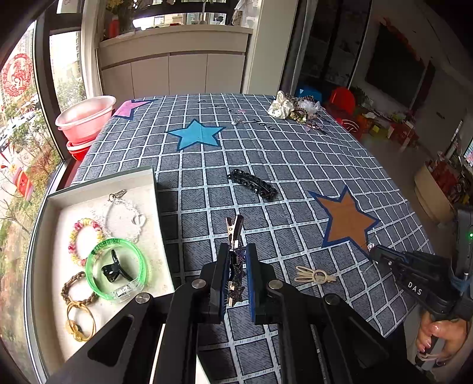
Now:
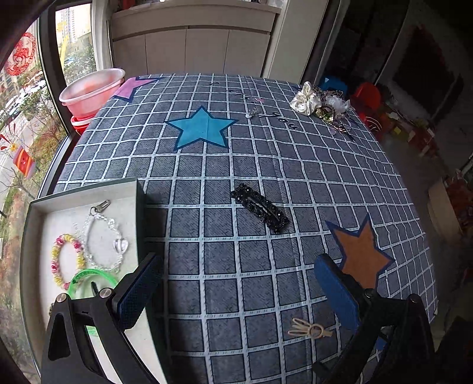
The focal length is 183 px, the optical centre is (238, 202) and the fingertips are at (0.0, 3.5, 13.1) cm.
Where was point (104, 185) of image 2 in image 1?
[123, 174]
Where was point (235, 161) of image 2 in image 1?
[228, 154]
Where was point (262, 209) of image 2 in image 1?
[254, 184]
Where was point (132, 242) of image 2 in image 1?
[149, 217]
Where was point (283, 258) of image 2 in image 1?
[277, 218]
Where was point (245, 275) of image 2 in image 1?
[248, 232]
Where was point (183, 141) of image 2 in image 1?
[183, 144]
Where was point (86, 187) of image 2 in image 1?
[106, 177]
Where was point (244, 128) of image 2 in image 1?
[231, 132]
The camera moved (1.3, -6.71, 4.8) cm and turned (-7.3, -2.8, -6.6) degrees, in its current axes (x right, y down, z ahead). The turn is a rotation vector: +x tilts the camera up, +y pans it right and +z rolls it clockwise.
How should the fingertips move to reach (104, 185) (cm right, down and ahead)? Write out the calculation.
Same point in image 1: (123, 174)
Lens distortion: too large to triangulate
Depth ~ 17.7 cm
Right of the camera ~ -16.3 cm
Down from the camera ~ -2.1 cm
Offset = (right, down, depth) - fingertips = (-16.3, -2.1, 17.7) - (0.0, 3.5, 13.1) = (-16.3, -5.6, 4.6) cm
Between the fingers? no
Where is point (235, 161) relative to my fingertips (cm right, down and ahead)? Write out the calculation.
Same point in image 1: (228, 154)
Lens distortion: small
Corrected for the turn = (228, 154) rotated by (7.3, 2.8, 6.6) degrees = (244, 128)
Parallax in y = 128 - 161 = -33 px
Pixels from centre = 128 - 202 = -74 px
Depth = (focal length * move down - pixels from centre * move ahead) / parallax = (183 * (-6.71) - (-74) * 4.8) / (-33) = (-1227.93 - (-355.2)) / (-33) = -872.73 / (-33) = 26.4 cm
Right of the camera = (x - centre x) * depth / focal length = (235 - 238) * 26.4 / 183 = -0.4 cm
Down from the camera = (y - centre y) * depth / focal length = (161 - 202) * 26.4 / 183 = -5.9 cm
Offset = (right, down, depth) - fingertips = (-0.4, -5.9, 26.4) - (0.0, 3.5, 13.1) = (-0.4, -9.4, 13.3) cm
Between the fingers? no
